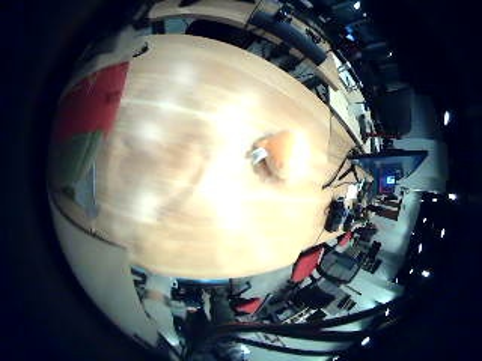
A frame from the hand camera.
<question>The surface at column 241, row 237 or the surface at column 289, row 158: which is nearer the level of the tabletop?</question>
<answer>surface at column 241, row 237</answer>
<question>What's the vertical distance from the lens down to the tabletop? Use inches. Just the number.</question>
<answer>10.3</answer>
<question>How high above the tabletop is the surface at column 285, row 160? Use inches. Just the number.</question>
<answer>3.5</answer>
